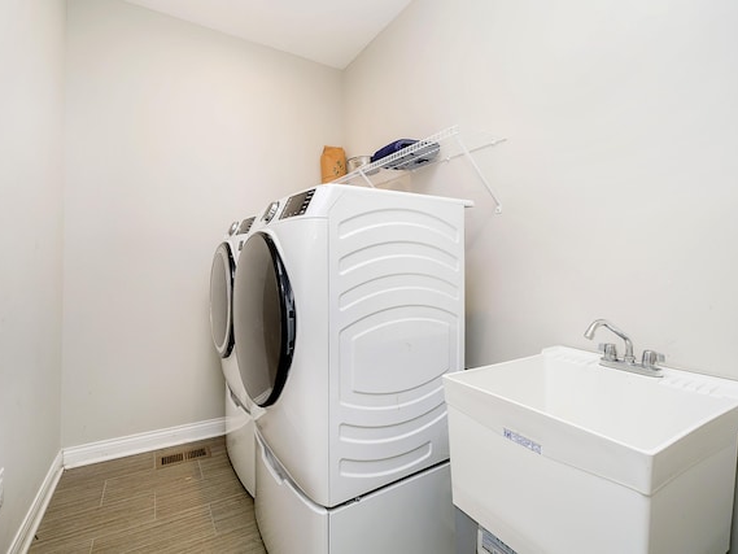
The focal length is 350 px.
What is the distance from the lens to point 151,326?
232cm

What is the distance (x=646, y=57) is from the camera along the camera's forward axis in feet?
3.89

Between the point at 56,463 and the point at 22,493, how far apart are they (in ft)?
1.93

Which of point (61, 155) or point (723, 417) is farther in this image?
point (61, 155)

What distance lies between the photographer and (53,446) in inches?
76.8

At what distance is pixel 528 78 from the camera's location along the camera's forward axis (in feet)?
5.14

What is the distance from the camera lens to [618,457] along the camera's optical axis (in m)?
0.67

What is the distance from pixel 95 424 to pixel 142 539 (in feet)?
3.20

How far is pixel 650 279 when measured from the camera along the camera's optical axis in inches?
46.8

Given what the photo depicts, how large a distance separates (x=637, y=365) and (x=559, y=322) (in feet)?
1.09

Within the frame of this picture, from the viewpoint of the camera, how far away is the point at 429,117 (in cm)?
212

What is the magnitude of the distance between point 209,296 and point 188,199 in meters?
0.71

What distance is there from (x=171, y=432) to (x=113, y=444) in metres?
0.34

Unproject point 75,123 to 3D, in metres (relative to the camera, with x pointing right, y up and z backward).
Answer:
(-1.83, 0.95, -2.09)

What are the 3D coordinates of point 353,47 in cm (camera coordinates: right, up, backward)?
(-13, 182, -274)

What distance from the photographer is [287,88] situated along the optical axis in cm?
280

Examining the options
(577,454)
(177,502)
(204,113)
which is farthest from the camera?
(204,113)

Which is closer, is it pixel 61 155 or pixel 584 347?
pixel 584 347

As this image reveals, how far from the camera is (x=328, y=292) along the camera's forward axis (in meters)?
1.12

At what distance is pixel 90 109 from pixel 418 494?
2840 millimetres

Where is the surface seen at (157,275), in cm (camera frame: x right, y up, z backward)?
(-147, 1, -234)

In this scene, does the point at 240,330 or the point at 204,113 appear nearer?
the point at 240,330

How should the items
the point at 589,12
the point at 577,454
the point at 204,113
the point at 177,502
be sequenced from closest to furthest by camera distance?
the point at 577,454
the point at 589,12
the point at 177,502
the point at 204,113
